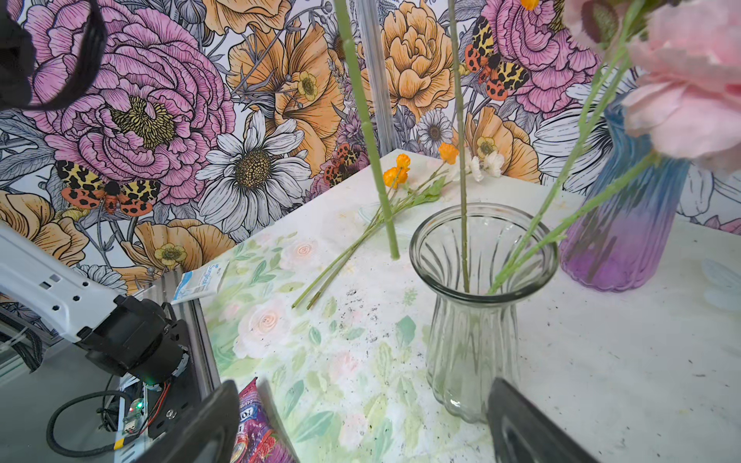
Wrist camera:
Lining my fingers up with the stem at <464, 242> takes a sideways move of 9.0 centimeters right.
The purple vase is located 39.8 centimeters from the end effector's fingertips.
The stem at <464, 242> has a depth from the camera of 22.4 centimeters.
